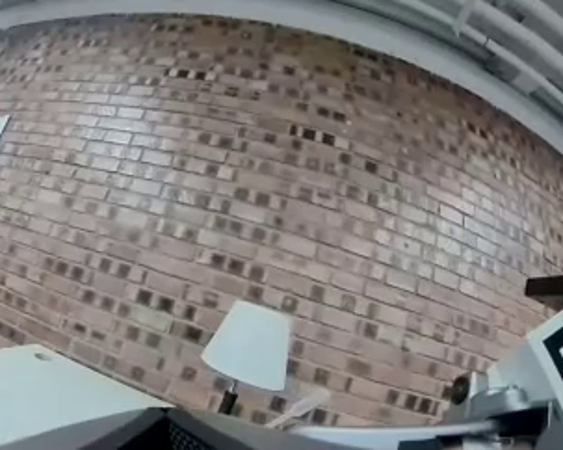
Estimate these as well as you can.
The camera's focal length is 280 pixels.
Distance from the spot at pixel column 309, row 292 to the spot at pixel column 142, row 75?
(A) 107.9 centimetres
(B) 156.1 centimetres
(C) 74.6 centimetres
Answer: (A) 107.9 centimetres
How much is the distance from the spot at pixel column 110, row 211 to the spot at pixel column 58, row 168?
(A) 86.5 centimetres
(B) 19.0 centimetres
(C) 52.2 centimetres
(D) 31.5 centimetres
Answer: (D) 31.5 centimetres
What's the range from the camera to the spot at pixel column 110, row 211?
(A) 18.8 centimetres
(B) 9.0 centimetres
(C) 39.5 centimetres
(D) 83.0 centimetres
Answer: (D) 83.0 centimetres
